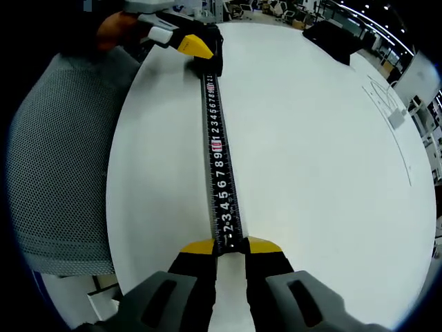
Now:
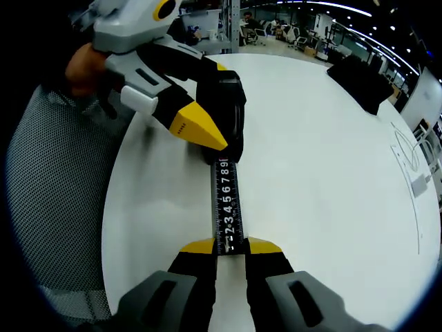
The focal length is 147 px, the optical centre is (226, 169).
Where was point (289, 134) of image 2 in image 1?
[261, 64]
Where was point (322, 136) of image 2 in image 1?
[290, 67]
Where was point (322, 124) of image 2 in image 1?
[290, 62]
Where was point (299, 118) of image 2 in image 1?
[270, 57]
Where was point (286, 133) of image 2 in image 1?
[259, 64]
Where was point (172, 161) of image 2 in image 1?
[177, 83]
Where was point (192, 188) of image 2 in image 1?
[192, 92]
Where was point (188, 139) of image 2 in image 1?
[191, 56]
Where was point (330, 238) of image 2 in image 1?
[302, 120]
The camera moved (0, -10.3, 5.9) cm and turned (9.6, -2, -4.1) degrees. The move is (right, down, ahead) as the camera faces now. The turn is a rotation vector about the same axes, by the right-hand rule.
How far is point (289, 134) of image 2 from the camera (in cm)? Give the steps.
Same point in image 1: (261, 64)
Lens distortion: too large to triangulate
Depth: about 18.6 cm
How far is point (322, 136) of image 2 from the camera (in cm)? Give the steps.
Same point in image 1: (290, 67)
Lens distortion: too large to triangulate
Depth: about 18.5 cm
